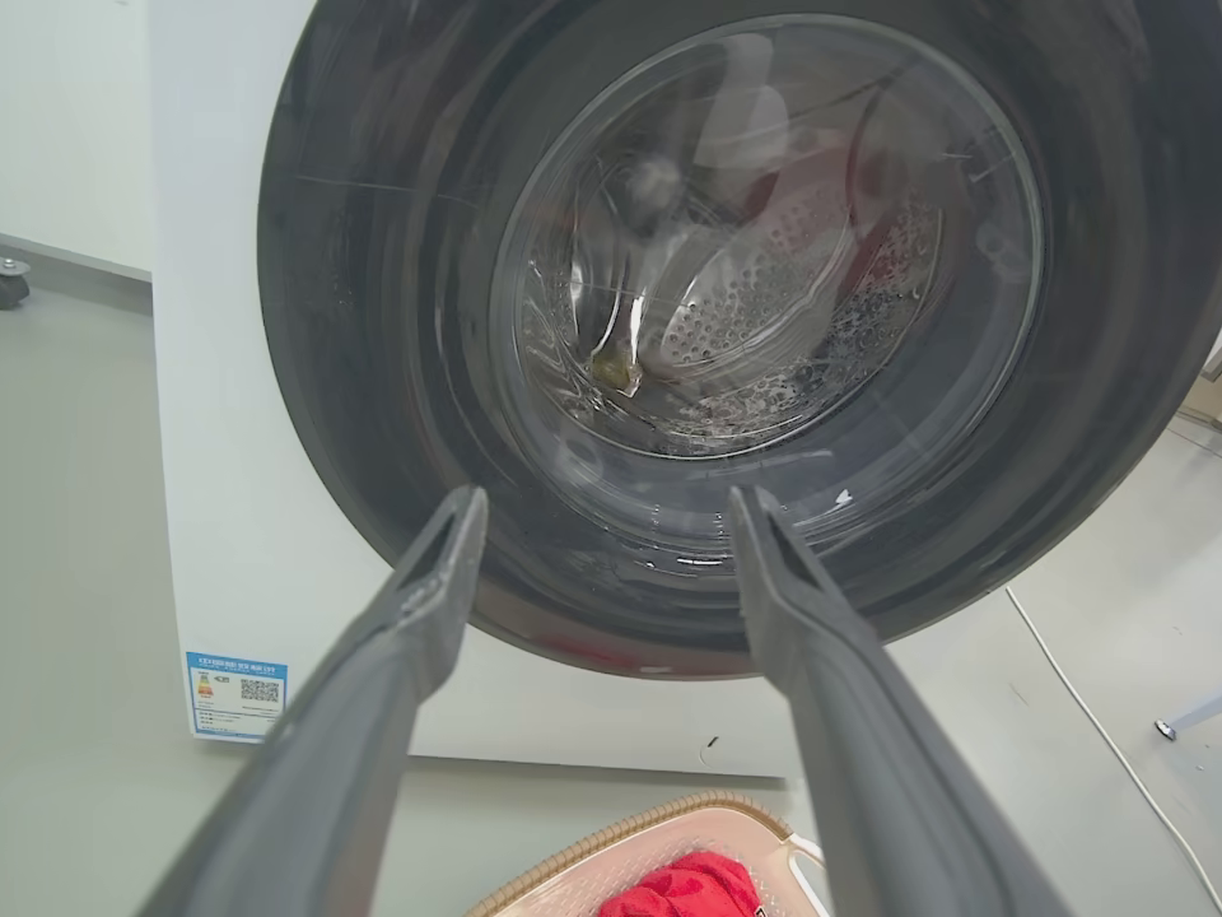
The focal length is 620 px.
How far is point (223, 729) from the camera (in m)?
0.518
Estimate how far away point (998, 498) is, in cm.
39.8
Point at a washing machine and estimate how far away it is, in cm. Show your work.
Position in the image: (615, 256)
Edge pixels: (161, 387), (1186, 387)
Apparent size = 1186 - 161 = 1025 px
Actual size ≈ 55.8 cm
Depth = focal length · actual size / apparent size = 620 · 55.8 / 1025 = 33.8 cm
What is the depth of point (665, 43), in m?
0.241
